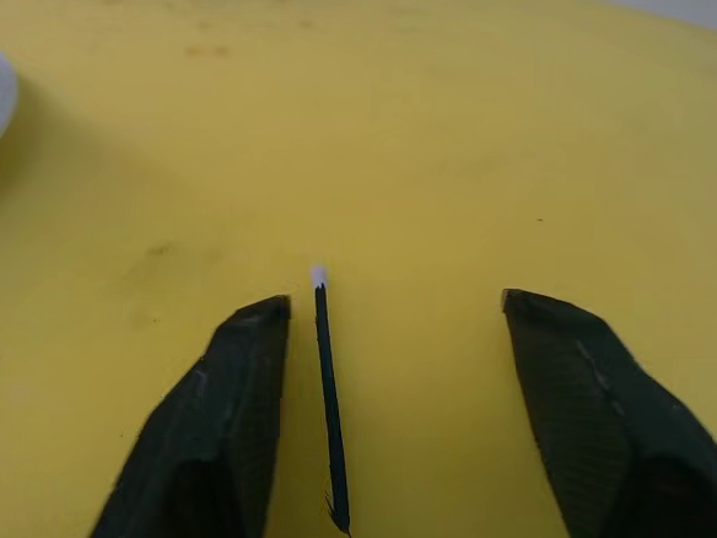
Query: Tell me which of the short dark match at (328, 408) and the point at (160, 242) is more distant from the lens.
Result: It would be the point at (160, 242).
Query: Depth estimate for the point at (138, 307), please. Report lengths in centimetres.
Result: The point at (138, 307) sits about 10.8 centimetres away.
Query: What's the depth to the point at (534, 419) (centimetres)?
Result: About 8.8 centimetres from the camera.
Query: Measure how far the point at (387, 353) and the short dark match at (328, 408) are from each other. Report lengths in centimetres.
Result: Somewhere around 1.8 centimetres.
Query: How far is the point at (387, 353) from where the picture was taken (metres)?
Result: Estimated at 0.102 metres.
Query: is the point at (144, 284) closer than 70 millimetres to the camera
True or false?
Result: false
